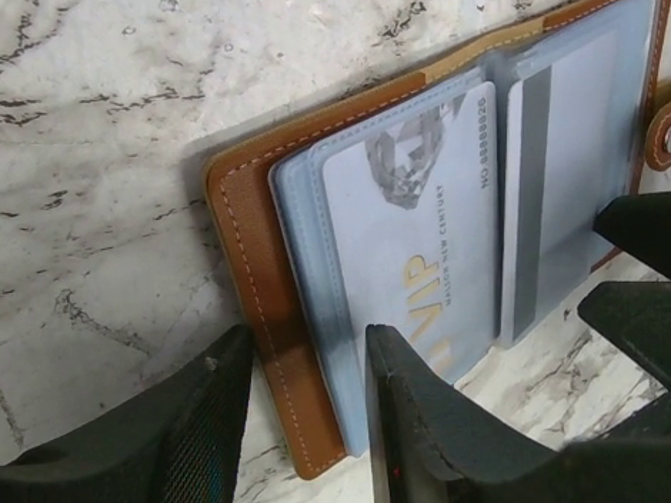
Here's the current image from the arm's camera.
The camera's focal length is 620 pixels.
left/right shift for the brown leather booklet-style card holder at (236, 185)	Left 1.3 cm
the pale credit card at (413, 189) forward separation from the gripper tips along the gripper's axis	2.8 cm
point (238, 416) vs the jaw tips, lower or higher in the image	Lower
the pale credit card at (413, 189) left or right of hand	Right
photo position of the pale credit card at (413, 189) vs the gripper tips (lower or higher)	Higher
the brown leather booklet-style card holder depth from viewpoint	12.8 cm
